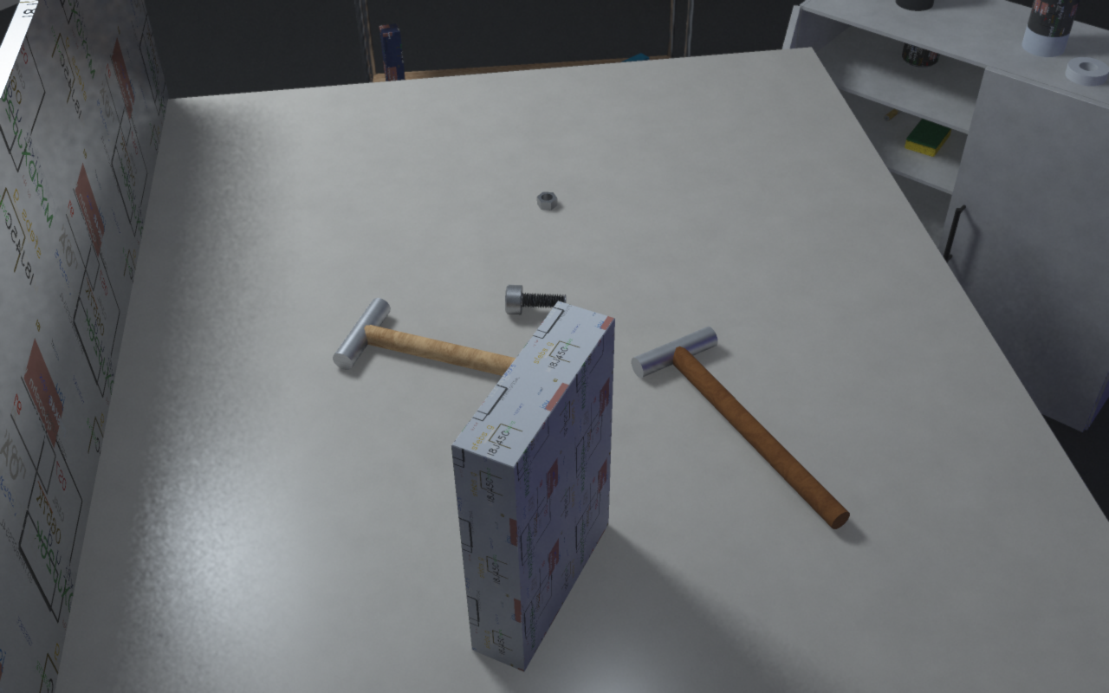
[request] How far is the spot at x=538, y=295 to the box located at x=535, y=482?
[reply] 0.54 m.
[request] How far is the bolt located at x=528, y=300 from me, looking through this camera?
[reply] 1.51 m.
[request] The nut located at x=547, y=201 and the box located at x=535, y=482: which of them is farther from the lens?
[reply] The nut.
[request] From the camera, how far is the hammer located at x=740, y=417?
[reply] 1.35 m.
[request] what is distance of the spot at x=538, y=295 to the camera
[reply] 1.51 m.
